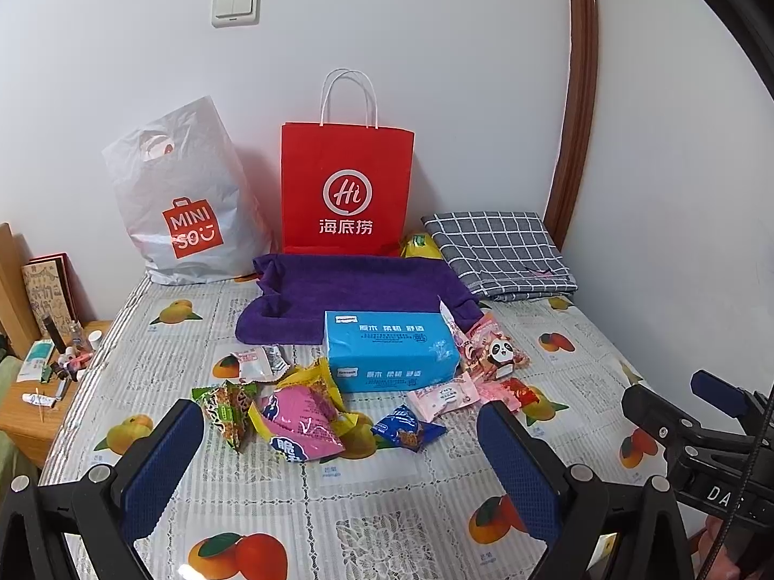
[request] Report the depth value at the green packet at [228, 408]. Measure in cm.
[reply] 29.5 cm or so.
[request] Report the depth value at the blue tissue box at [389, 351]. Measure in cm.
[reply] 35.9 cm or so.
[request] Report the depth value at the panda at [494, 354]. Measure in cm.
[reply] 39.4 cm or so.
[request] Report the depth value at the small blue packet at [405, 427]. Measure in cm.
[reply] 32.1 cm or so.
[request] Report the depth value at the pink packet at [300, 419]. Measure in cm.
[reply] 27.3 cm or so.
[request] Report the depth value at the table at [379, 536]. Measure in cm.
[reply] 23.5 cm or so.
